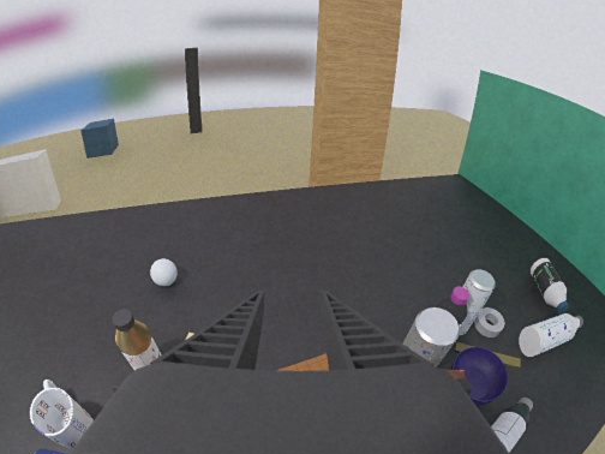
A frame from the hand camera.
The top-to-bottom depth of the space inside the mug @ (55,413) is 6.5 centimetres.
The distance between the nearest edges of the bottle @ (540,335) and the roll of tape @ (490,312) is 4.1 centimetres.
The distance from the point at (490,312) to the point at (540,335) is 12.6 centimetres.
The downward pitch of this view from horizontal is 35 deg.
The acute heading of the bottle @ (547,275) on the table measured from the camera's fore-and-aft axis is 5 deg.
